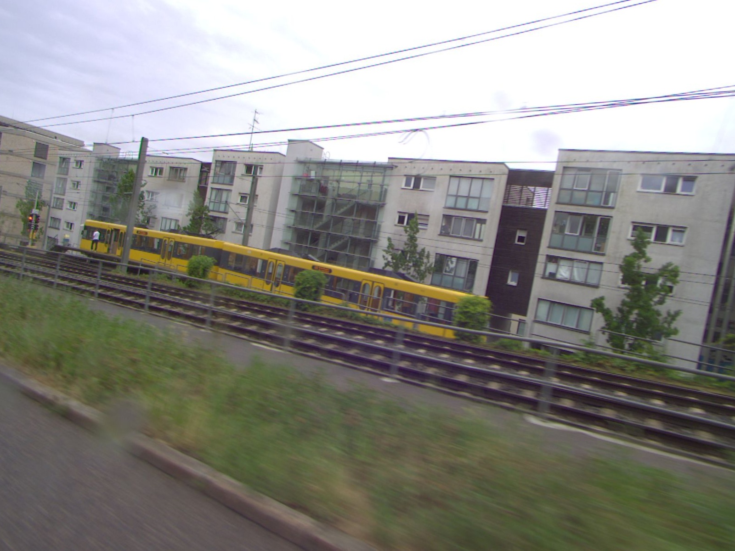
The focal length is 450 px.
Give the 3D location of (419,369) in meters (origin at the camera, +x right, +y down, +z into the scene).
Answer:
(1.06, 1.84, 9.10)

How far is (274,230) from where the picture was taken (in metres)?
40.7

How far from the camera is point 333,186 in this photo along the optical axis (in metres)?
39.4

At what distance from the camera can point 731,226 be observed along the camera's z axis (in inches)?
925

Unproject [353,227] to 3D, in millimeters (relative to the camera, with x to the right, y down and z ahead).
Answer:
(-1073, -3646, 36037)

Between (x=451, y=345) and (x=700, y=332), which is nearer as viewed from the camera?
(x=451, y=345)

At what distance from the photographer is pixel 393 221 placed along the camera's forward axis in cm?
3466

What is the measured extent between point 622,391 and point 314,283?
38.1 ft

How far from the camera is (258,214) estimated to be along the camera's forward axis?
4292cm

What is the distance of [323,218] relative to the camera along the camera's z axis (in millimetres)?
42100

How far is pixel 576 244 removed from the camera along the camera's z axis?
2739 cm

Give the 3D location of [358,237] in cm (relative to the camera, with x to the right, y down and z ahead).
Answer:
(-68, -286, 3522)

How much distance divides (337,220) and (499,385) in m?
30.8

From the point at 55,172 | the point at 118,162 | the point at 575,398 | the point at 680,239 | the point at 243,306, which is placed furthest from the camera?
the point at 55,172

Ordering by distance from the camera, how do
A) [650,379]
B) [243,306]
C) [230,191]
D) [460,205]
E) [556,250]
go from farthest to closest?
1. [230,191]
2. [460,205]
3. [556,250]
4. [243,306]
5. [650,379]

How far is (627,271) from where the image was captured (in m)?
22.2

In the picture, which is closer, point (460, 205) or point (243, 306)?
point (243, 306)

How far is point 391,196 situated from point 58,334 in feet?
101

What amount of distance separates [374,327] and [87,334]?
413 inches

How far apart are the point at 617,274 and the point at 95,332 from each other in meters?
27.0

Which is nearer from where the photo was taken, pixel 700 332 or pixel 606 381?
pixel 606 381

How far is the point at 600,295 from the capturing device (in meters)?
26.3

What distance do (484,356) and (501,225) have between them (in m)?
20.6
